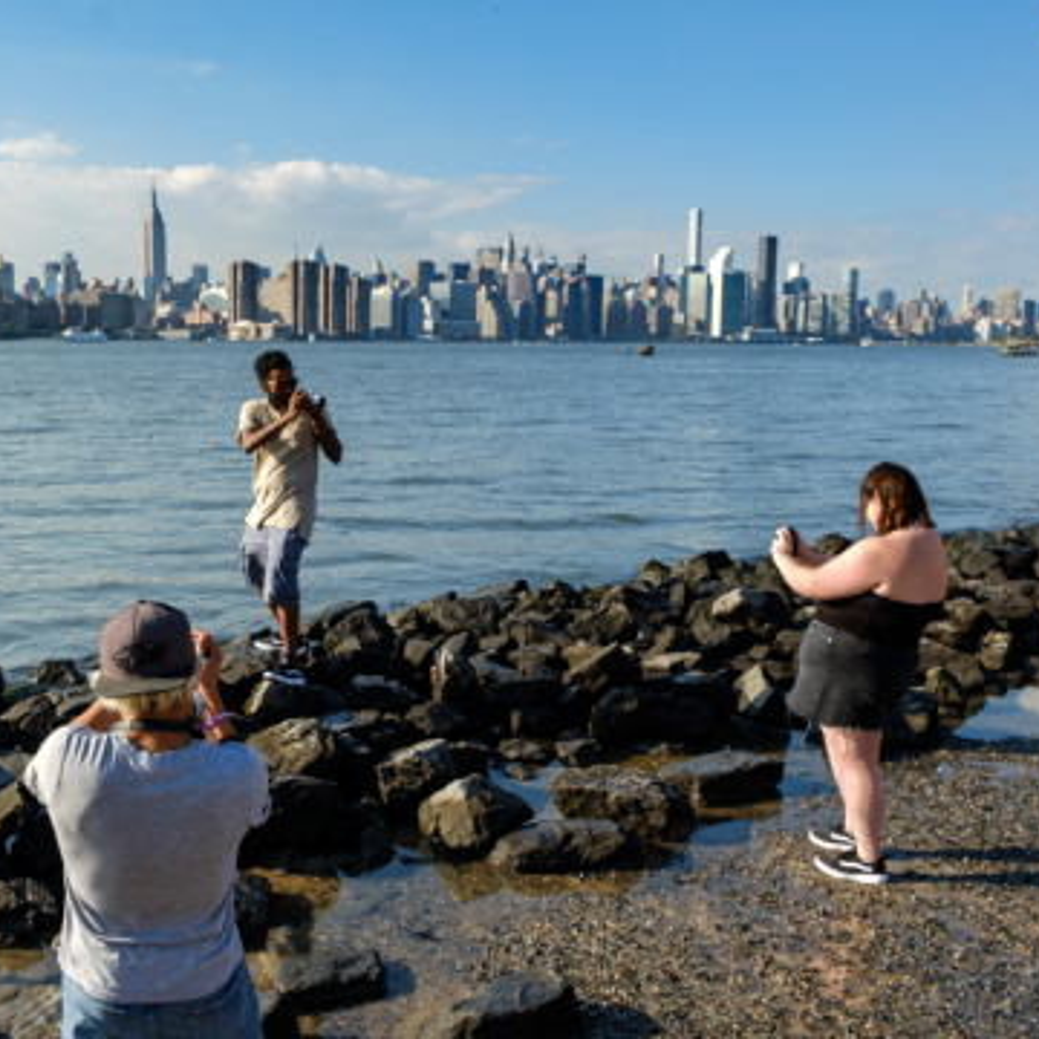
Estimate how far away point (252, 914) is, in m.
4.934
